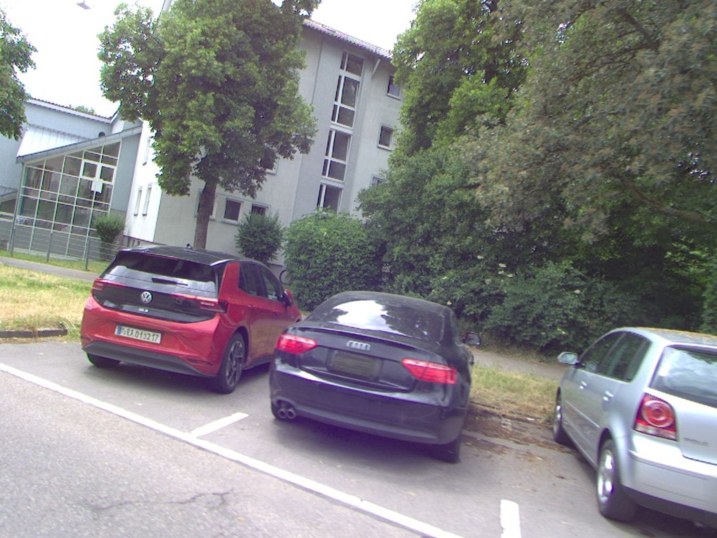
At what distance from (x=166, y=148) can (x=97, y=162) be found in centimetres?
1630

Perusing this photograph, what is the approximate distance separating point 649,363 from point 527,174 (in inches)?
184

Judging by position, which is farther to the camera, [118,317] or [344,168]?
[344,168]

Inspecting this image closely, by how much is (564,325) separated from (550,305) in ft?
1.73

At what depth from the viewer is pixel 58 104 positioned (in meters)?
34.5

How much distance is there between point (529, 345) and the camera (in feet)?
46.2

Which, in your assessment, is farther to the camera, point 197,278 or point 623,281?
point 623,281

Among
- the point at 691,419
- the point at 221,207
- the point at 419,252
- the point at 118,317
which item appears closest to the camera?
the point at 691,419

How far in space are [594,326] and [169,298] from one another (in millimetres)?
10671

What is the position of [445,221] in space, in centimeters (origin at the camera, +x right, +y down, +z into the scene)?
(239, -128, 1564)

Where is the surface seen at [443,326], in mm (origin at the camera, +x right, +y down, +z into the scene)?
(795, 518, 5362)

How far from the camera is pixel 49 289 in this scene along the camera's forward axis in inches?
464

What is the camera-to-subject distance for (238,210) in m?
25.4

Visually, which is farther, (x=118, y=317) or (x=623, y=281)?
(x=623, y=281)

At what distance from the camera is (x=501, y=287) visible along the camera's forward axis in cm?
1429

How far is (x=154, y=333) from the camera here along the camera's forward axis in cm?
552

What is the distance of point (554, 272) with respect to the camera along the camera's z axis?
543 inches

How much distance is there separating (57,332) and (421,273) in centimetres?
1015

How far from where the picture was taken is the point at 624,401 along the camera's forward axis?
447 cm

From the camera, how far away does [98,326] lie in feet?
18.7

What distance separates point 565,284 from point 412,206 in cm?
461

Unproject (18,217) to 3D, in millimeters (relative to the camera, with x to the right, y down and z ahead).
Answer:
(-18419, -2679, 28697)

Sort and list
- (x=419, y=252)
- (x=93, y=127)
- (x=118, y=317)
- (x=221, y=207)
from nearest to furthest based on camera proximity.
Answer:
(x=118, y=317) < (x=419, y=252) < (x=221, y=207) < (x=93, y=127)
